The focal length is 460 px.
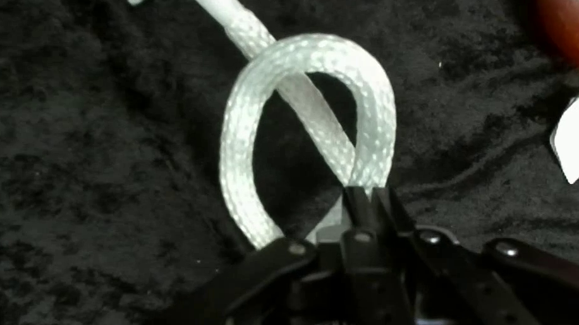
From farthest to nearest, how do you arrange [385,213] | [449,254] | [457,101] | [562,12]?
1. [457,101]
2. [562,12]
3. [385,213]
4. [449,254]

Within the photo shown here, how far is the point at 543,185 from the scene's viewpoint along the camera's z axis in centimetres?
23.8

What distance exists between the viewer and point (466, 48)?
20.4cm

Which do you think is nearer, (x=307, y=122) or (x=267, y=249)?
(x=267, y=249)

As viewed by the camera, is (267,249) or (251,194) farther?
(251,194)

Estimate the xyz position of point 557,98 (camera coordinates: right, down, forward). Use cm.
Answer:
(12.8, -3.1, 22.2)

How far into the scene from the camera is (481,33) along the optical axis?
0.203 meters

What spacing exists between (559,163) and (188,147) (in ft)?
0.602

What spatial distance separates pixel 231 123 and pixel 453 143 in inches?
4.40

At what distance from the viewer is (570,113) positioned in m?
0.221

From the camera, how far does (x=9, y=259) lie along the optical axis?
189 millimetres

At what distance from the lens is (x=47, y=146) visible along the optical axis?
178 millimetres

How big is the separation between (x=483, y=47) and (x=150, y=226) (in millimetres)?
165

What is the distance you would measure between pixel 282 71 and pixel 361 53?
27 millimetres

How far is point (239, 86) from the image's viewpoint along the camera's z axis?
161 millimetres

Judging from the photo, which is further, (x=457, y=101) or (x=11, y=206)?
(x=457, y=101)

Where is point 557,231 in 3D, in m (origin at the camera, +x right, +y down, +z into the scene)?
(0.143, 0.037, 0.249)

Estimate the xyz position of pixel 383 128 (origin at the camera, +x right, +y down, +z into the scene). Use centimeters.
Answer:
(3.3, -1.2, 16.2)

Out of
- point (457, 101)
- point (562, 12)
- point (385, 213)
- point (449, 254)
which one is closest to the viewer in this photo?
point (449, 254)

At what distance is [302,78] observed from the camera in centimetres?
17.3

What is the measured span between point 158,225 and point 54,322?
63 millimetres

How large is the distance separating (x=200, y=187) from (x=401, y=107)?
0.095 meters

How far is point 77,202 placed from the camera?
18.8 cm
